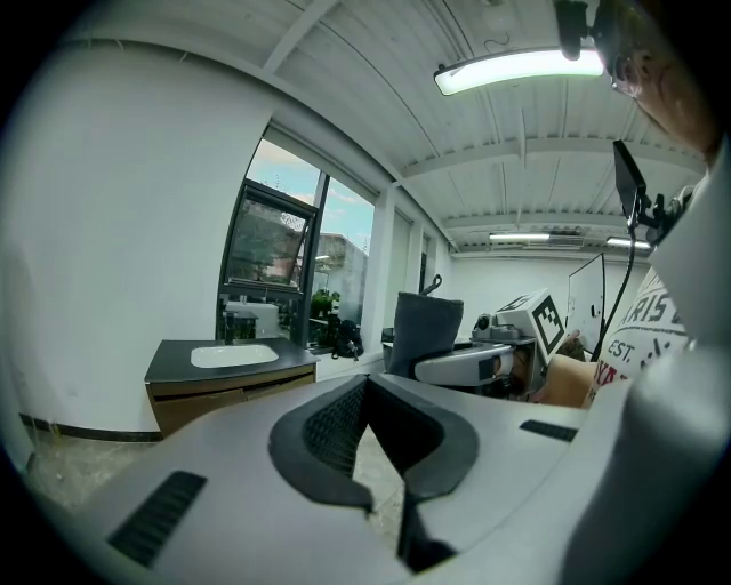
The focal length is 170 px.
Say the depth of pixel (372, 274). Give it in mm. 2202 millimeters.
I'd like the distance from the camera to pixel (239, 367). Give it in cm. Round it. 65 centimeters.
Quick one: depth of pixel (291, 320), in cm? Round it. 170 centimeters.
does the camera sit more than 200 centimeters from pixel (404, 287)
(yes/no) Yes.
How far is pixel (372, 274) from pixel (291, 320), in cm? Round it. 112 centimeters.
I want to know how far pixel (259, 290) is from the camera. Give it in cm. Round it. 134 centimeters.
